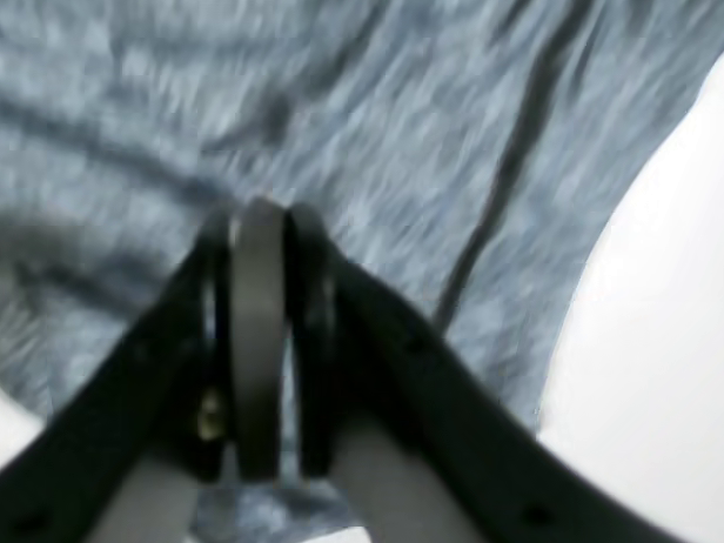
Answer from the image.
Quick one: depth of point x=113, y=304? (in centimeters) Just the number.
19.9
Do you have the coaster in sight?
No.
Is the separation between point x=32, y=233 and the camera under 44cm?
Yes.
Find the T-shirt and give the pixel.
x=49, y=61
